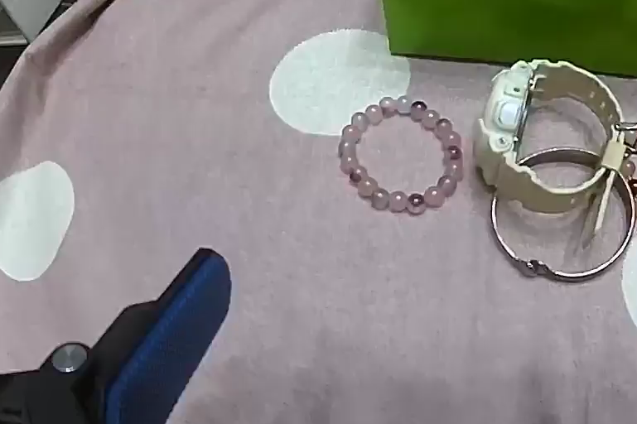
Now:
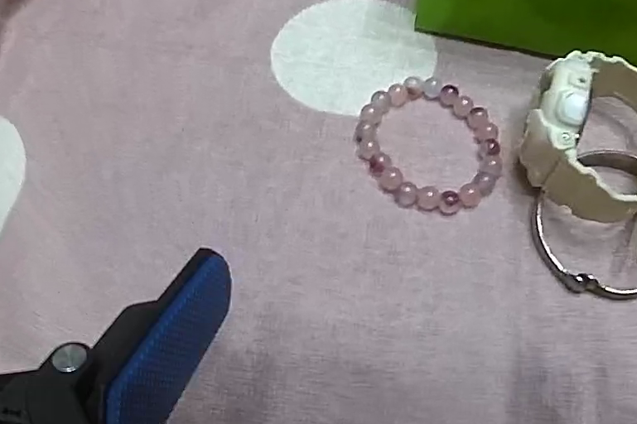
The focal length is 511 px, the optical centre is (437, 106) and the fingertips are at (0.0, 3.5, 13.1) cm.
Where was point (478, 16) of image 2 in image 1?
[448, 36]
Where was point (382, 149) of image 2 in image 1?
[360, 162]
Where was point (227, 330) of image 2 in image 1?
[235, 321]
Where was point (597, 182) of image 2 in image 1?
[533, 179]
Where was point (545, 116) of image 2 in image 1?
[485, 124]
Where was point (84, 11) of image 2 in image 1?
[113, 65]
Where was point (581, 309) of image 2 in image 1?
[534, 291]
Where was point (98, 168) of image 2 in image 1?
[134, 198]
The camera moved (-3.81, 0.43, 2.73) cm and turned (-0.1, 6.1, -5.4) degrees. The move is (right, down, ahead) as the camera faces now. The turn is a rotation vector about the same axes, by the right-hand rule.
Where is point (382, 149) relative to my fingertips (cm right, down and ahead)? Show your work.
Same point in image 1: (360, 162)
Lens distortion: small
Corrected for the turn = (360, 162) rotated by (0.1, -6.1, 5.4) degrees = (298, 152)
Shift in x = 298 − 382 = -84 px
Pixels from centre = 298 − 437 = -139 px
Depth = (focal length × move right − pixels from centre × move ahead) ÷ shift = (511 × (-3.81) − (-139) × 2.73) ÷ (-84) = (-1946.91 − (-379.47)) ÷ (-84) = -1567.44 ÷ (-84) = 18.7 cm
Right of the camera = (x − centre x) × depth ÷ focal length = (382 − 437) × 18.7 ÷ 511 = -2.0 cm
Down from the camera = (y − centre y) × depth ÷ focal length = (149 − 106) × 18.7 ÷ 511 = 1.6 cm
Offset = (right, down, depth) − fingertips = (-2.0, 1.6, 18.7) − (0.0, 3.5, 13.1) = (-2.0, -1.9, 5.6) cm
If I closed now, would that point be between the fingertips? no
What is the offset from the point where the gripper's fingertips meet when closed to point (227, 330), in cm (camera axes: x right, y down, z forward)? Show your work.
Same point in image 1: (235, 321)
Lens distortion: too large to triangulate
Depth by eye ≈ 14.2 cm
Right of the camera ≈ -6.7 cm
Down from the camera ≈ 7.2 cm
Offset = (right, down, depth) − fingertips = (-6.7, 7.2, 14.2) − (0.0, 3.5, 13.1) = (-6.7, 3.7, 1.1) cm
If I closed now, would that point be between the fingertips? no
